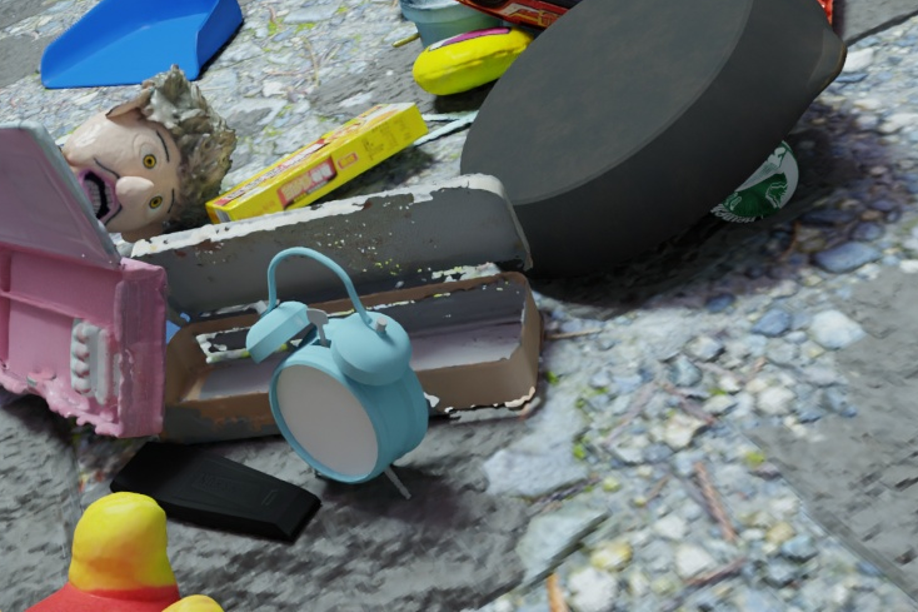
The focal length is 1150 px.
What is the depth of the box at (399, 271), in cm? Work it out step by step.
Edge pixels: (165, 354), (535, 297)
True size ≈ 19.7 cm
Size in the image = sqrt((535 - 165)^2 + (354 - 297)^2) = 374 px
Distance = focal length * true size / size in the image = 1150 * 19.7 / 374 = 60.6 cm
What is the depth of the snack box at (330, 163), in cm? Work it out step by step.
Edge pixels: (212, 222), (418, 108)
True size ≈ 16.4 cm
Size in the image = sqrt((418 - 212)^2 + (222 - 108)^2) = 235 px
Distance = focal length * true size / size in the image = 1150 * 16.4 / 235 = 80.3 cm
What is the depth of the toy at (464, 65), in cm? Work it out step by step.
Edge pixels: (413, 78), (531, 39)
True size ≈ 9.2 cm
Size in the image = sqrt((531 - 413)^2 + (78 - 39)^2) = 124 px
Distance = focal length * true size / size in the image = 1150 * 9.2 / 124 = 85.3 cm
